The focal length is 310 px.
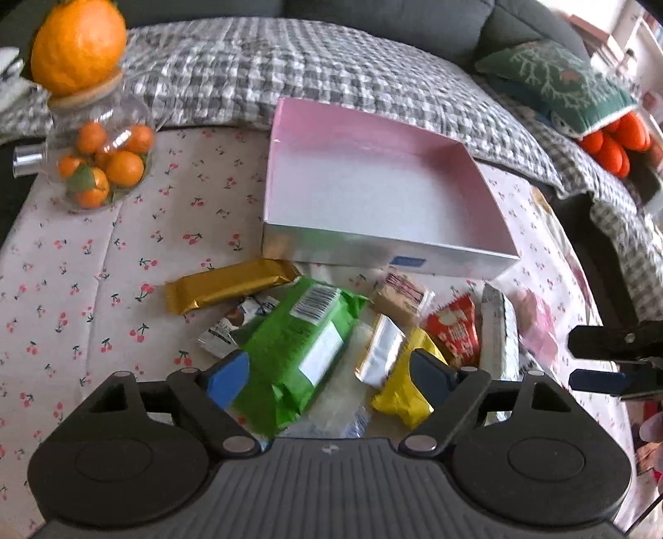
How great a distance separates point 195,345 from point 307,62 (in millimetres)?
377

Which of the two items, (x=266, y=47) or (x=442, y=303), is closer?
(x=442, y=303)

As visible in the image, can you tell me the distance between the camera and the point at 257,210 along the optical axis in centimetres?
28.2

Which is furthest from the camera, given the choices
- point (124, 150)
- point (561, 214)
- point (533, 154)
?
point (561, 214)

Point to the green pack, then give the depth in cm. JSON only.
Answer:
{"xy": [300, 356], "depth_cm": 17.1}

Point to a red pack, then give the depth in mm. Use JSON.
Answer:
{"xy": [453, 331], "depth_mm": 218}

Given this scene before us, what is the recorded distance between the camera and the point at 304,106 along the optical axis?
0.31m

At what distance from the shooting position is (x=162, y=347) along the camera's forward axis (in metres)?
0.20

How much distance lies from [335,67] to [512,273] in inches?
14.12

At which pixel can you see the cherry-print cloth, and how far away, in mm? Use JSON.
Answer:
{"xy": [103, 265], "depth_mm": 219}

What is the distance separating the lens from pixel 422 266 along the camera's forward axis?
26.7cm

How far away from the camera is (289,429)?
0.576ft

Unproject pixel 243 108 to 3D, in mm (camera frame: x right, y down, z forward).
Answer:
(-100, -203, 313)

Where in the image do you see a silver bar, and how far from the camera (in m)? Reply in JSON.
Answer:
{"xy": [499, 331], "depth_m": 0.217}

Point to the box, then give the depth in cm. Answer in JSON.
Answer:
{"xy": [373, 194], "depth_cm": 32.2}

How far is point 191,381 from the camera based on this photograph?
0.09 m

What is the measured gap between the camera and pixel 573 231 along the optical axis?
563 mm

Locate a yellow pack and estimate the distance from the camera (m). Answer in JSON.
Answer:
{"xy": [404, 390], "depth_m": 0.177}

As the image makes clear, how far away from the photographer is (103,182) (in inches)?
9.19

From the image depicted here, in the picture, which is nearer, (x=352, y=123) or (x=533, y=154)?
(x=352, y=123)

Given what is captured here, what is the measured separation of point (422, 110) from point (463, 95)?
0.17 meters

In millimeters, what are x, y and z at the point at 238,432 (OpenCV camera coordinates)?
(-21, 35, 64)

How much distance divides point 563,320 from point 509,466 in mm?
356
